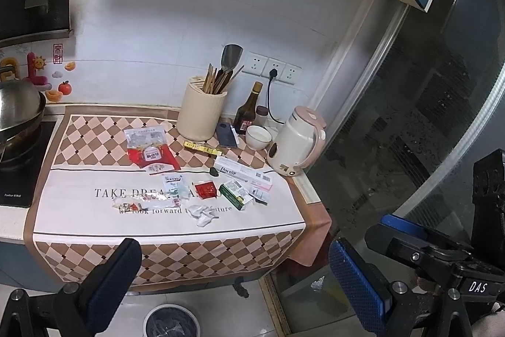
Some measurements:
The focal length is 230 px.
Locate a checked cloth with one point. (167, 254)
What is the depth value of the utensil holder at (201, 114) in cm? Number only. 77.3
